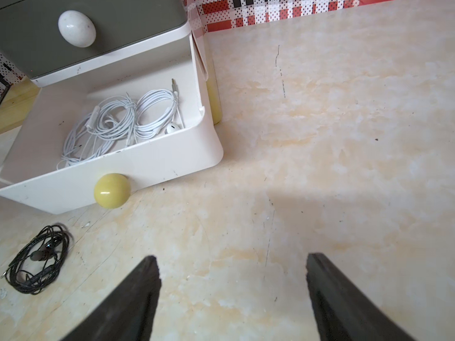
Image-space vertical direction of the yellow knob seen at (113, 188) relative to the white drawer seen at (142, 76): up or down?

Down

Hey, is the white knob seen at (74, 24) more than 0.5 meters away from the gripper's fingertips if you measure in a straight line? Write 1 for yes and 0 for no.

0

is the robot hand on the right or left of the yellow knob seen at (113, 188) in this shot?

Right

